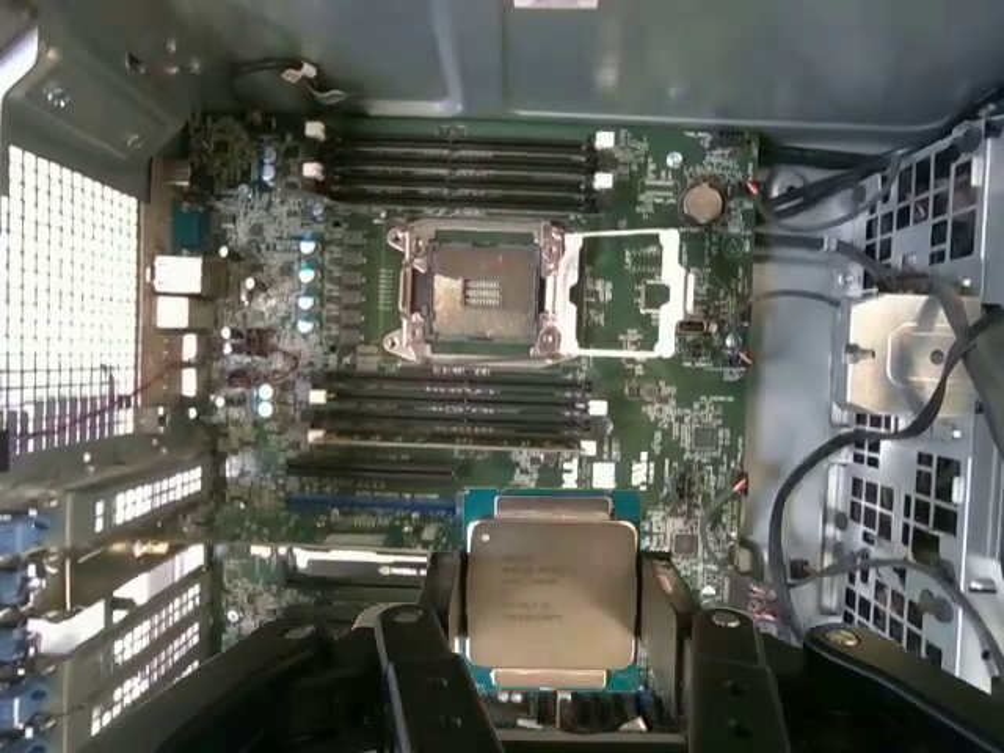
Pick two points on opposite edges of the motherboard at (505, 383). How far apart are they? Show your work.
Actual size ~ 28.7 cm
Opposite edges: (207, 379), (743, 387)
Apparent size = sqrt((743 - 207)**2 + (387 - 379)**2) = 536 px
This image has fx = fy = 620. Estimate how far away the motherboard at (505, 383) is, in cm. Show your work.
Distance from the camera = focal length * actual size / apparent size = 620 * 28.7 / 536 = 33.2 cm
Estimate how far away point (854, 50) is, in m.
0.252
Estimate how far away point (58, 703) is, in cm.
22.8
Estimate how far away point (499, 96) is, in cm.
30.3
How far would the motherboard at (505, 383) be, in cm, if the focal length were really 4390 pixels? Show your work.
Distance from the camera = focal length * actual size / apparent size = 4390 * 28.7 / 536 = 235.1 cm
